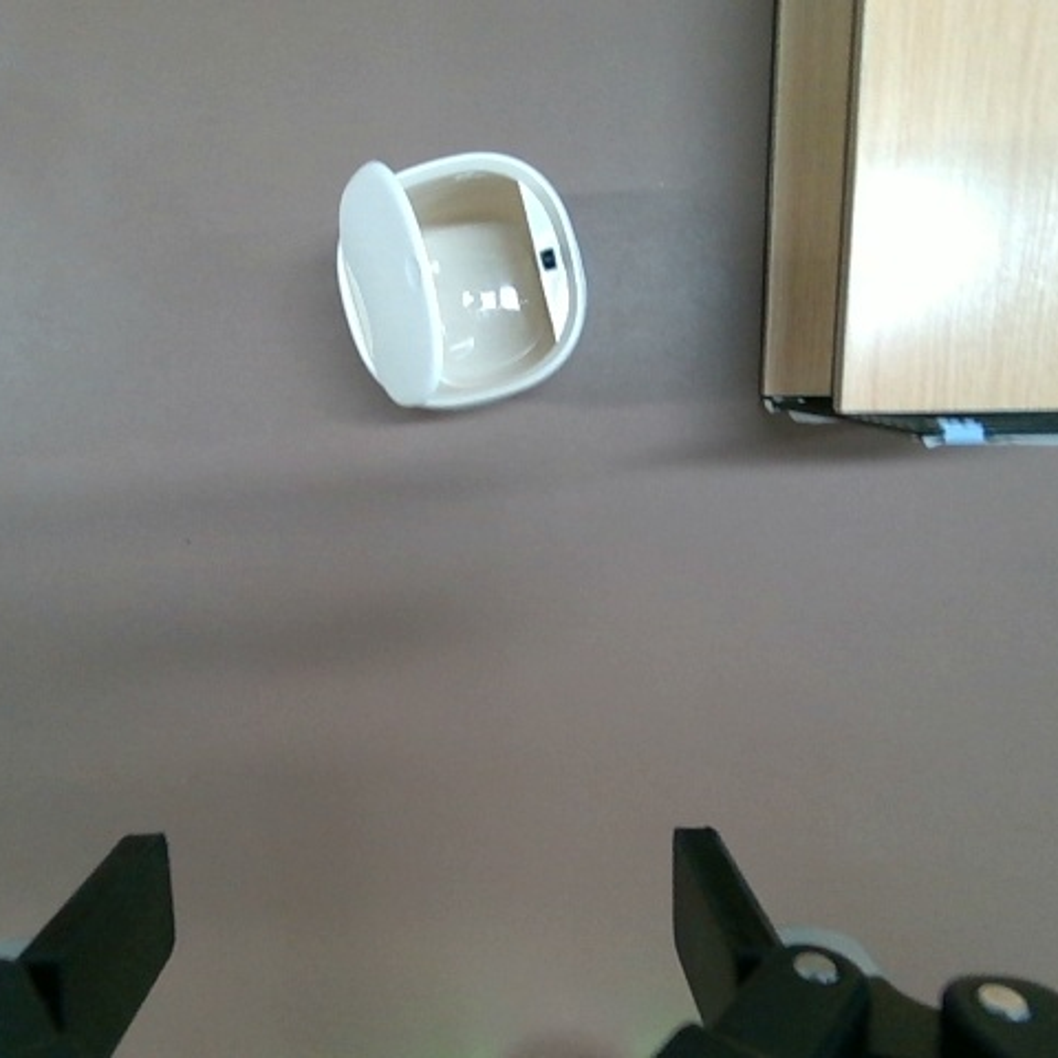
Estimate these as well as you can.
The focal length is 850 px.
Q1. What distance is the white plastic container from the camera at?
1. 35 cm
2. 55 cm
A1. 2

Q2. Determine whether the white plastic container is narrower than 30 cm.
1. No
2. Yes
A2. 2

